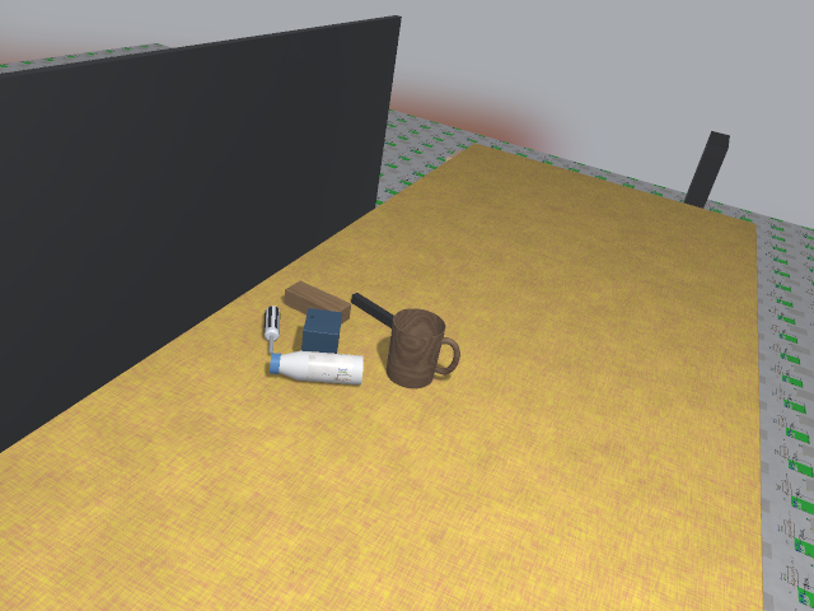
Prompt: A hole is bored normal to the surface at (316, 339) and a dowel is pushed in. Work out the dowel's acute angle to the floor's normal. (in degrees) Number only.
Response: 89

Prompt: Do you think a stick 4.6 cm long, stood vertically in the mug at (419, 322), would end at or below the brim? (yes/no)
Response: Yes

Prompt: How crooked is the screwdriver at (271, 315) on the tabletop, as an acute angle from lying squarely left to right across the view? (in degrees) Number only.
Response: 81

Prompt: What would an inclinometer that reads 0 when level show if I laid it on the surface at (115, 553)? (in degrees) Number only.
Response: 0

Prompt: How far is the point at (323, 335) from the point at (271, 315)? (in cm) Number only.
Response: 13.0

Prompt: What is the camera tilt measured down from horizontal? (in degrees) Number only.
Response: 31

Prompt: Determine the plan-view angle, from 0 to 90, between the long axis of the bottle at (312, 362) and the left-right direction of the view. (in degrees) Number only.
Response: 4

